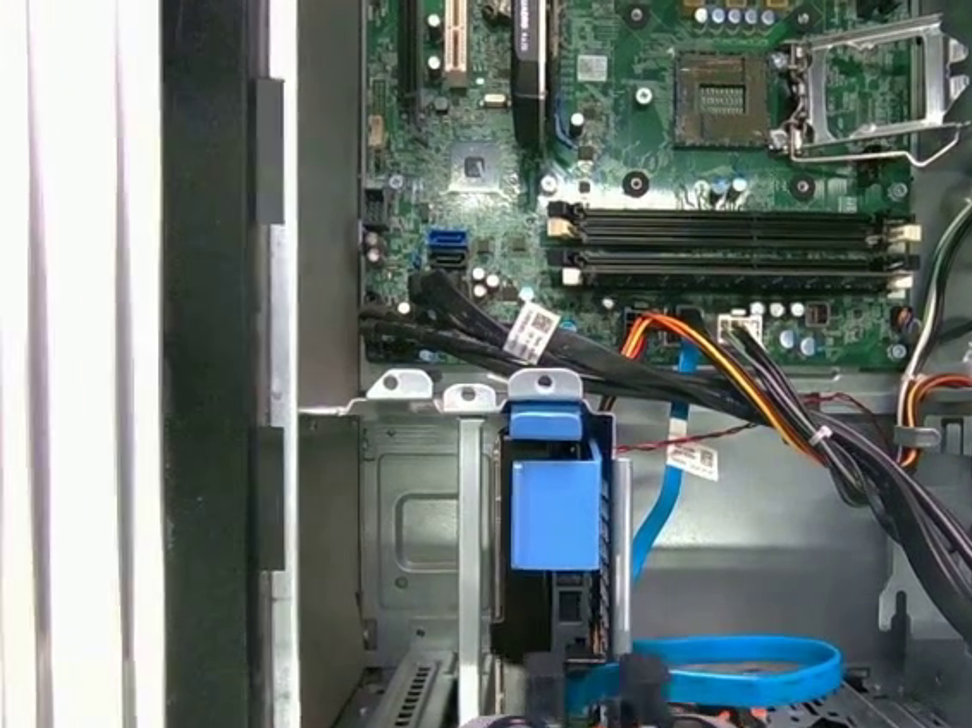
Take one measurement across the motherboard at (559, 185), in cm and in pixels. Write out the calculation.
Actual size ≈ 24.3 cm
Opposite edges: (363, 185), (909, 185)
Apparent size = 909 − 363 = 546 px
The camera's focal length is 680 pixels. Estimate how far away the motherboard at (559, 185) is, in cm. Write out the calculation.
Depth = focal length × actual size ÷ apparent size = 680 × 24.3 ÷ 546 = 30.3 cm
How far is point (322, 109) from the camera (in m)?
0.237
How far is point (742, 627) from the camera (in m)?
0.325
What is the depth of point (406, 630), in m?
0.313
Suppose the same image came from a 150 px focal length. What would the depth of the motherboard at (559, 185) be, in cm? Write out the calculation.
Depth = focal length × actual size ÷ apparent size = 150 × 24.3 ÷ 546 = 6.7 cm
